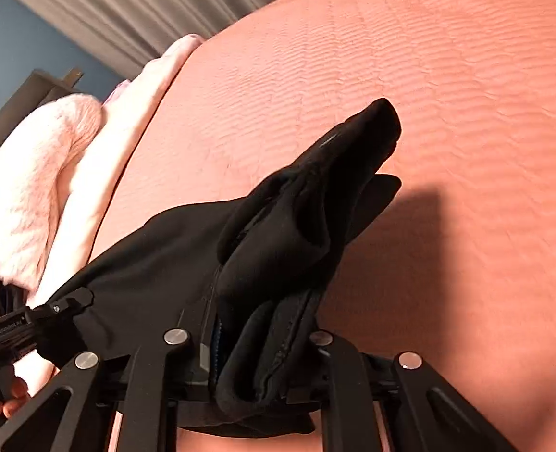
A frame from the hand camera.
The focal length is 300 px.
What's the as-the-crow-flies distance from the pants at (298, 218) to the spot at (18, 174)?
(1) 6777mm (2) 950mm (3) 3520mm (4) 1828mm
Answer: 2
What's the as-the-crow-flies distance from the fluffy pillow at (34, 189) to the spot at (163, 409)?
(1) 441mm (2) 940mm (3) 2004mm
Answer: 2
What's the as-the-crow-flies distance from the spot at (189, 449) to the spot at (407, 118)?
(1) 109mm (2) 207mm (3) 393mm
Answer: 3
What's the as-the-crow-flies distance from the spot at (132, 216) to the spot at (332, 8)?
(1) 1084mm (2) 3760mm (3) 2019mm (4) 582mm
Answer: 4
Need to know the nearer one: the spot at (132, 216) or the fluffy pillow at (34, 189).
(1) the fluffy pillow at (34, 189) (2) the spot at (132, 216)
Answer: 2
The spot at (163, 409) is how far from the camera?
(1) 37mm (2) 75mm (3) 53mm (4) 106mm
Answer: 3
